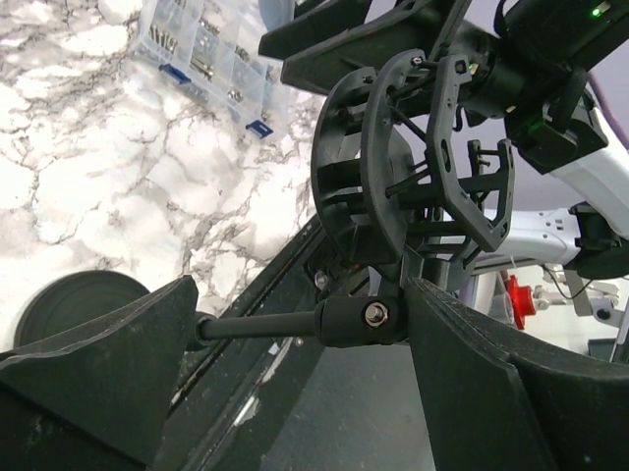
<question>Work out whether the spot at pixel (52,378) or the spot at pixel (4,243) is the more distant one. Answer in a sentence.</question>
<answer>Measured from the camera, the farther of the spot at pixel (52,378) and the spot at pixel (4,243) is the spot at pixel (4,243).</answer>
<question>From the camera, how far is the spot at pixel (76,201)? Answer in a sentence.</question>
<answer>The estimated depth of the spot at pixel (76,201) from the camera is 0.320 m.</answer>
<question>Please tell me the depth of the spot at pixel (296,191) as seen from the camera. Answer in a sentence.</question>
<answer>In camera coordinates, the spot at pixel (296,191) has a depth of 0.564 m.</answer>
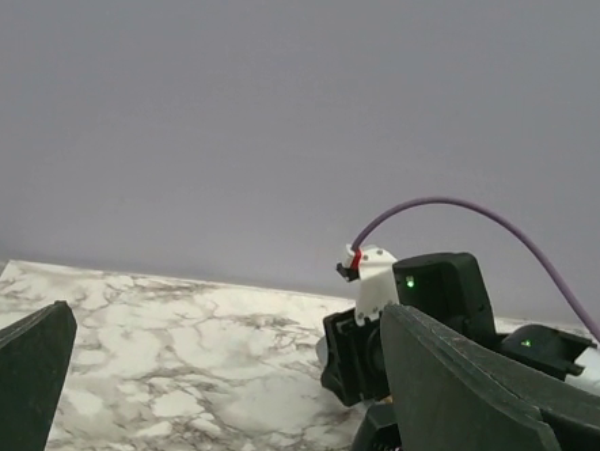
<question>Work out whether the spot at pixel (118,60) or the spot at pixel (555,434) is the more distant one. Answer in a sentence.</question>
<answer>Measured from the camera, the farther of the spot at pixel (118,60) and the spot at pixel (555,434) is the spot at pixel (118,60).</answer>
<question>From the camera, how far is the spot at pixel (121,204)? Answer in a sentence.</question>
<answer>The estimated depth of the spot at pixel (121,204) from the camera is 0.750 m.</answer>
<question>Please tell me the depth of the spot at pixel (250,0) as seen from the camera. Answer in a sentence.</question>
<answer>In camera coordinates, the spot at pixel (250,0) has a depth of 0.647 m.</answer>
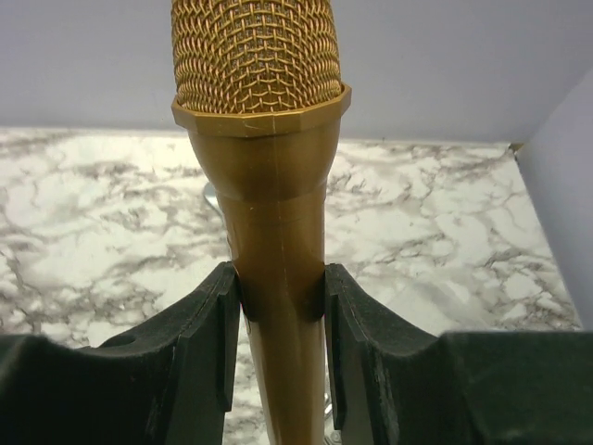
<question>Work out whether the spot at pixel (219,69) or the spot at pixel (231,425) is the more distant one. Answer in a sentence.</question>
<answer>Measured from the camera, the farther of the spot at pixel (219,69) and the spot at pixel (231,425) is the spot at pixel (231,425).</answer>
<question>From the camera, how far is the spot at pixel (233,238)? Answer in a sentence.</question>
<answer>The estimated depth of the spot at pixel (233,238) from the camera is 0.118 m.</answer>
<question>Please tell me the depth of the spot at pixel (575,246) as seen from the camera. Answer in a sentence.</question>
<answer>In camera coordinates, the spot at pixel (575,246) has a depth of 0.561 m.</answer>
